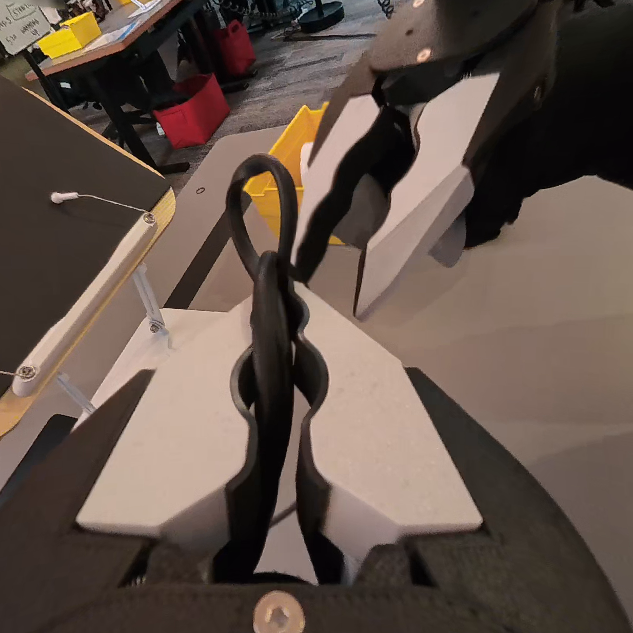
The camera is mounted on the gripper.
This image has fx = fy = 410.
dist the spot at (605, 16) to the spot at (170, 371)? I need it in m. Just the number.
0.268
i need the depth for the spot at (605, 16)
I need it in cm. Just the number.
22.2
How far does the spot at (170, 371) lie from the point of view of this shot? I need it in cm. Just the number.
9.1
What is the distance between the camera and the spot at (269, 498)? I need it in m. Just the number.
0.091
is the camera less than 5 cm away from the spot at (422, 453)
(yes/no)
No
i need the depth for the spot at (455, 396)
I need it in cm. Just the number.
39.7
